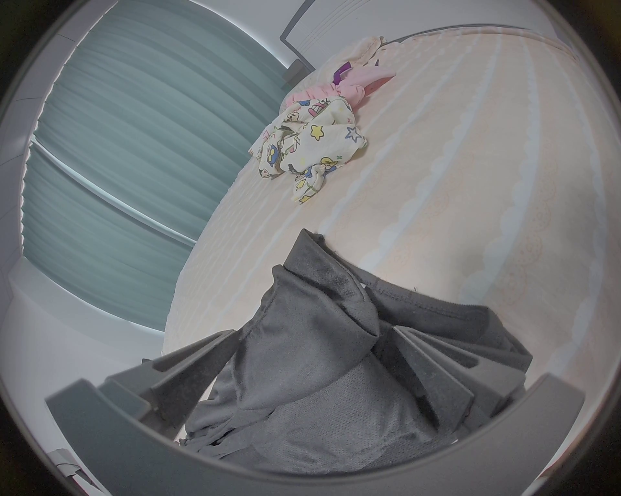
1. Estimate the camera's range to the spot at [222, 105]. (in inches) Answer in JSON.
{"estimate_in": 40.1}
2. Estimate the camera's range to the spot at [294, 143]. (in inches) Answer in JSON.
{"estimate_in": 9.7}
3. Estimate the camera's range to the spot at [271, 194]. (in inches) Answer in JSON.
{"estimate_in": 14.6}
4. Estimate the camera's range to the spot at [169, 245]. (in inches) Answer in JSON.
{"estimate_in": 54.0}
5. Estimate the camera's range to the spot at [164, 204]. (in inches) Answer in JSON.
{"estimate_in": 46.6}
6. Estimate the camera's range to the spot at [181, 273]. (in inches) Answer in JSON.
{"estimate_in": 46.7}
